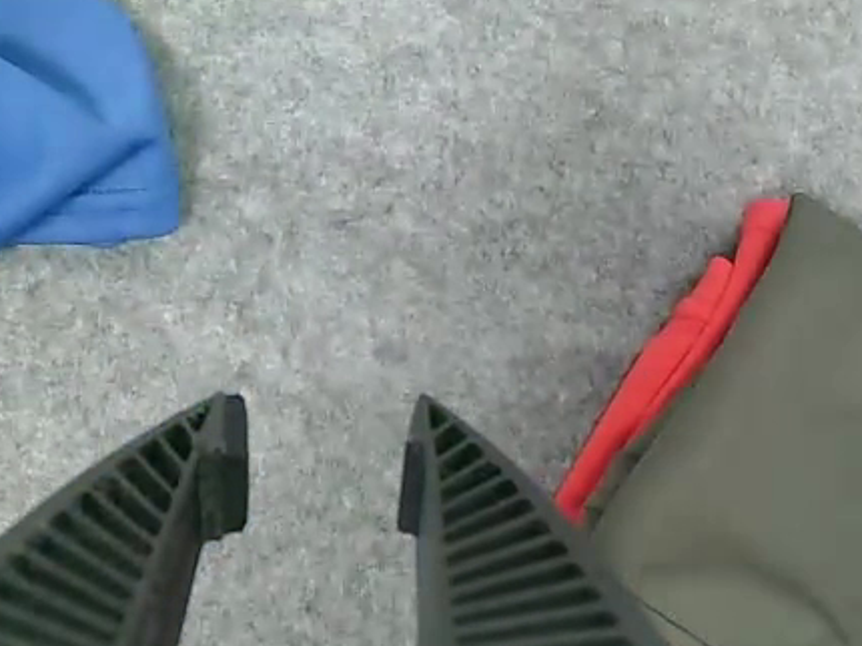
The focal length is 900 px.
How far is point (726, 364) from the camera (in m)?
0.295
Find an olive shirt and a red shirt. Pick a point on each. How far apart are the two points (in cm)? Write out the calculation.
Olive shirt: pixel (810, 474), depth ≈ 29.8 cm
Red shirt: pixel (662, 376), depth ≈ 31.7 cm
Offset across the image ≈ 5.1 cm
Depth offset = 31.7 - 29.8 = 1.9 cm
Distance = √(offset across the image² + depth offset²) = √(5.1² + 1.9²) = 5.4 cm
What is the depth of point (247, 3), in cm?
33.0
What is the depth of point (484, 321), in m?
0.328
